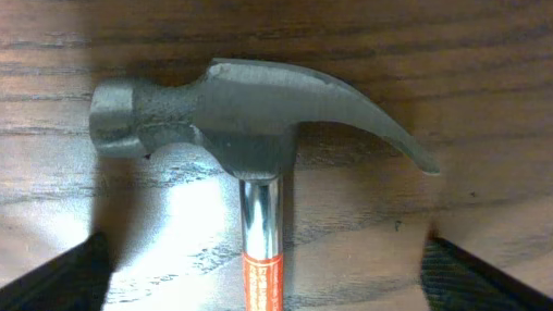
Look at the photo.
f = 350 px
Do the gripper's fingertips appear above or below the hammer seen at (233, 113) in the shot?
below

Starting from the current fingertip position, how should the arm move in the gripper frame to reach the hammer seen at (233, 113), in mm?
5 mm left, 49 mm up, 13 mm back

